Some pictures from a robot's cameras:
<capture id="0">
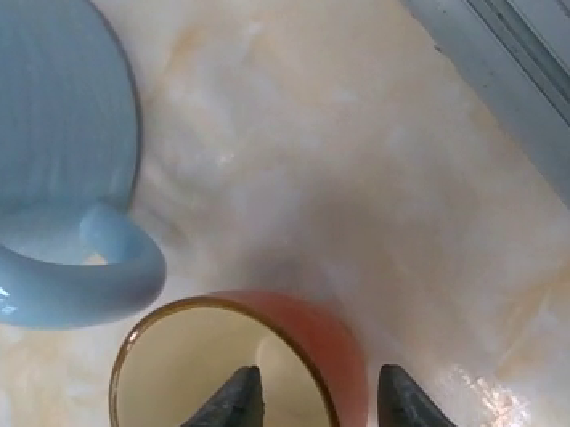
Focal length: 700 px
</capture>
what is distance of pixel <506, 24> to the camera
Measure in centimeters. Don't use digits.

nineteen centimetres

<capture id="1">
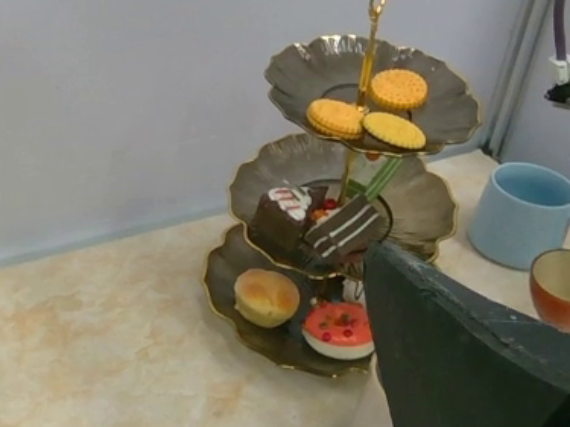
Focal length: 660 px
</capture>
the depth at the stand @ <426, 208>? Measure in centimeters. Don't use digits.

sixty-two centimetres

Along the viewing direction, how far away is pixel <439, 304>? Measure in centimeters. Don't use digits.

eleven centimetres

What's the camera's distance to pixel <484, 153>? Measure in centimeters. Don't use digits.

one hundred seven centimetres

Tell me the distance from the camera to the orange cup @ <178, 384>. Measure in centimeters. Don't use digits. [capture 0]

seventeen centimetres

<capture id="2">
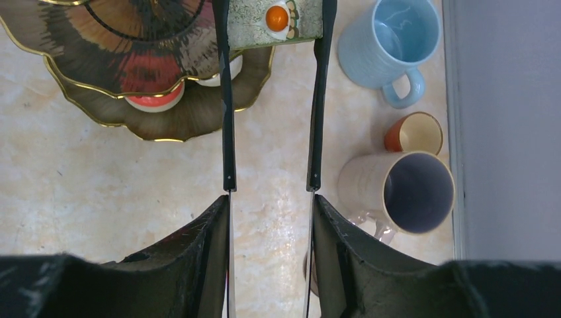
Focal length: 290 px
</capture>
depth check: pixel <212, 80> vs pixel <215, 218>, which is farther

pixel <212, 80>

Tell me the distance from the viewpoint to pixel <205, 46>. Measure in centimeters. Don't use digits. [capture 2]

twenty-three centimetres

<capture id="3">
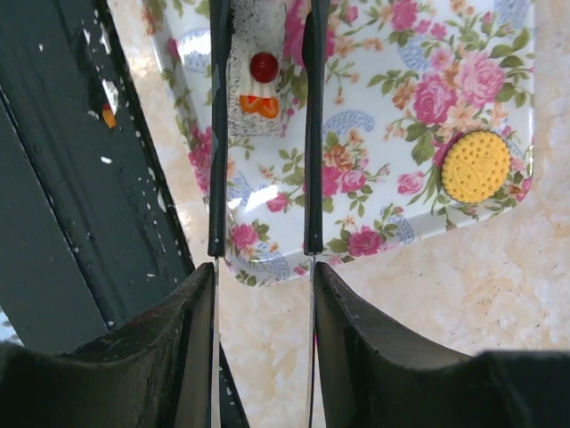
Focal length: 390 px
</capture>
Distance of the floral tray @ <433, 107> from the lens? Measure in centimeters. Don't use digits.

twenty-five centimetres

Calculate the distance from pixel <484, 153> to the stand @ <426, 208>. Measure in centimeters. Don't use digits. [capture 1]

forty-nine centimetres

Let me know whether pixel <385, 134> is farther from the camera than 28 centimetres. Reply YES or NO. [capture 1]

YES

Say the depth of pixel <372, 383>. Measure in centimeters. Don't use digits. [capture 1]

forty-eight centimetres

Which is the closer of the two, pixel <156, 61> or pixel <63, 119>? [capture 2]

pixel <156, 61>

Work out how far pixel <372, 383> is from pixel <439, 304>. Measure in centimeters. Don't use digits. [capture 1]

thirty-eight centimetres

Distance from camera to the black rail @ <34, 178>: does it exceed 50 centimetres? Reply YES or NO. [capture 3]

NO

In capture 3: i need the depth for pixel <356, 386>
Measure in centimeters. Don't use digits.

seven centimetres

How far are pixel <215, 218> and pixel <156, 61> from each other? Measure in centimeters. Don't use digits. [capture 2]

seventeen centimetres

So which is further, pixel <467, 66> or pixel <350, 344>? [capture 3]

pixel <467, 66>

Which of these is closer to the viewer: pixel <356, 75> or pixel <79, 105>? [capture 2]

pixel <79, 105>

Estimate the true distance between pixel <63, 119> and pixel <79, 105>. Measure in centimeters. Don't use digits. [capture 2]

five centimetres

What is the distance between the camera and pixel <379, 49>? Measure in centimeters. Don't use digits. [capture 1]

sixty centimetres

